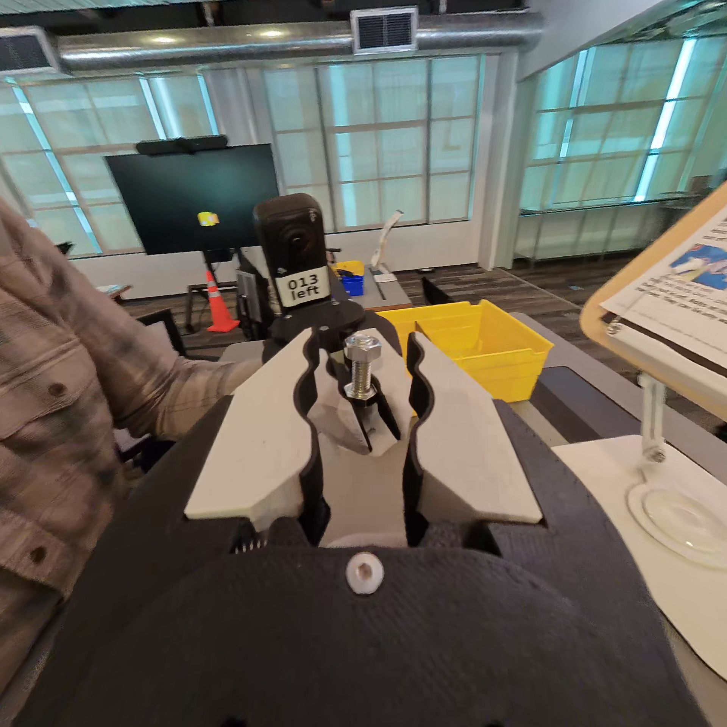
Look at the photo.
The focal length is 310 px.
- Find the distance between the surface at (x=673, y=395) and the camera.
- Around 212.9 centimeters
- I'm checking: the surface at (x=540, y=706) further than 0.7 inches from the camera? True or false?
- True
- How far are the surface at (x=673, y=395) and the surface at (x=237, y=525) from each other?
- Around 301.8 centimeters
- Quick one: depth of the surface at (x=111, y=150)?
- Around 417.8 centimeters
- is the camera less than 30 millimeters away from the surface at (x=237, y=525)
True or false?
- False
